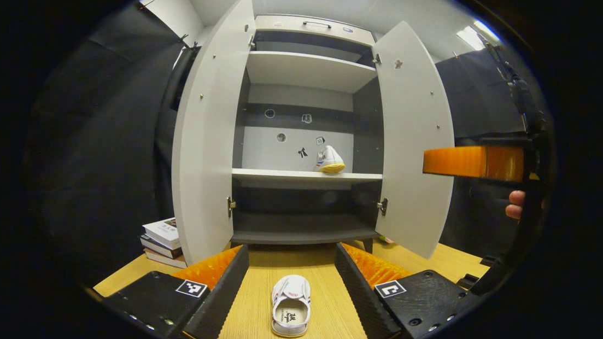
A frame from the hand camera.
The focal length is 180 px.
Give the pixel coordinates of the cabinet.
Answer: 307,177
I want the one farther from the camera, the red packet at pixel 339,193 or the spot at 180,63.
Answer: I can't spot any red packet.
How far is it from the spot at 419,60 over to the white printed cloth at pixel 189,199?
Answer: I don't see the white printed cloth anywhere in the frame.
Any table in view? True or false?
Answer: true
